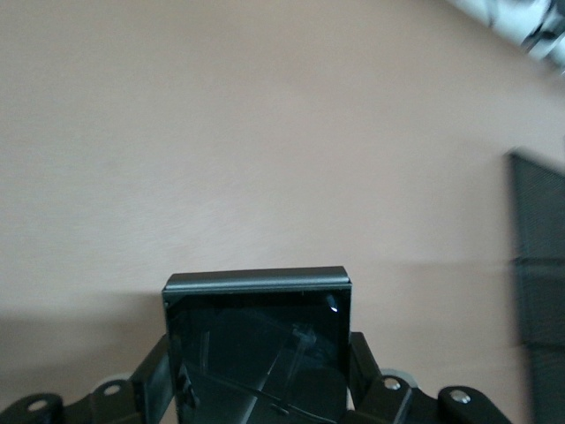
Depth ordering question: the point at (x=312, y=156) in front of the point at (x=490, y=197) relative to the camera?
Yes
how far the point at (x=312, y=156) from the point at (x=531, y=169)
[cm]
30.2
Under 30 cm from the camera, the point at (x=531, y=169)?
No
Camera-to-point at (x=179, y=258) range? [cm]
21.8
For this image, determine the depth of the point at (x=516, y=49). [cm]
45.2
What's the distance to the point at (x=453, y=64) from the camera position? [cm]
38.5
